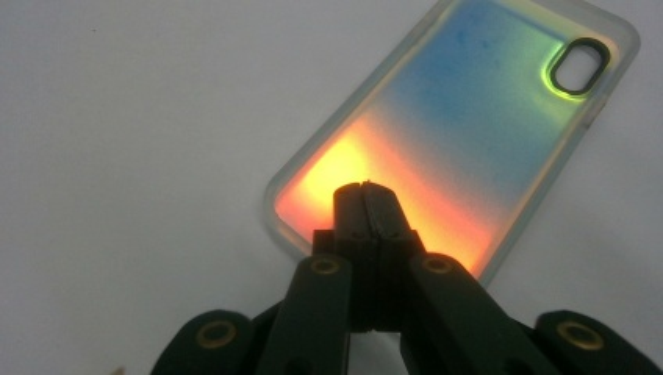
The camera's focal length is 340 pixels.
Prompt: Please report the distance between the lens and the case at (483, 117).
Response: 13.5 cm.

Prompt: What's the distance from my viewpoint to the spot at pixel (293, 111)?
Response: 13.5 cm.

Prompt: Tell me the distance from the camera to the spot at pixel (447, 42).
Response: 14.5 cm.

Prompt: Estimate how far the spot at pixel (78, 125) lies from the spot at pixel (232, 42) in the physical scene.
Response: 7.0 cm.

